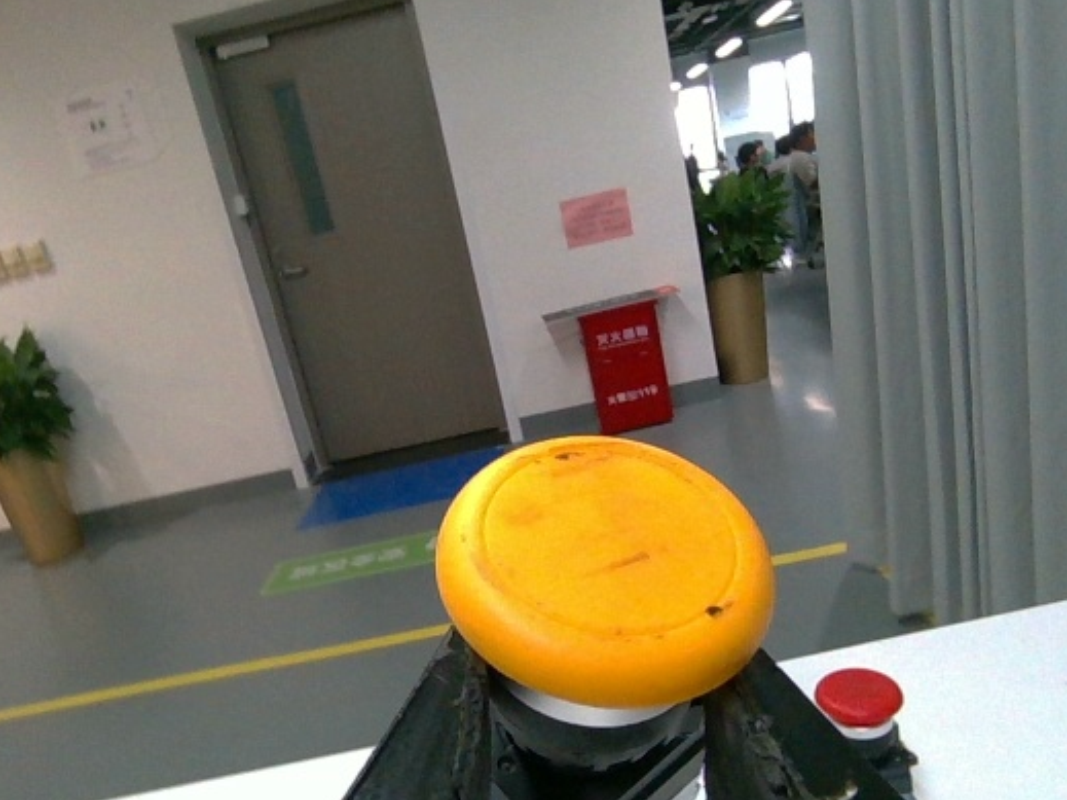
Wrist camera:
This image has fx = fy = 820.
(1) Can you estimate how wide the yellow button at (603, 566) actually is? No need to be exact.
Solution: Around 4 cm, I'd say.
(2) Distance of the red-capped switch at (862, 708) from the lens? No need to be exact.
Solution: It's about 37 cm away.
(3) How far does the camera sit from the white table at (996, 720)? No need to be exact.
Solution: 45 cm or so.
